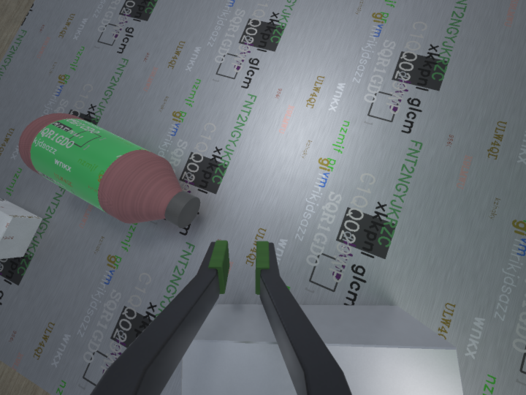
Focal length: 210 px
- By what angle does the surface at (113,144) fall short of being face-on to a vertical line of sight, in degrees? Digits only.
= 48
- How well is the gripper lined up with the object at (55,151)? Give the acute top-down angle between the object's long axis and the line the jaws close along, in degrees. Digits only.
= 25
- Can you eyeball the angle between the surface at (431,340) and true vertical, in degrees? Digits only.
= 0
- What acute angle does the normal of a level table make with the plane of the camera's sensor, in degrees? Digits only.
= 79
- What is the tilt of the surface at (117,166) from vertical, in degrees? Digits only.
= 72
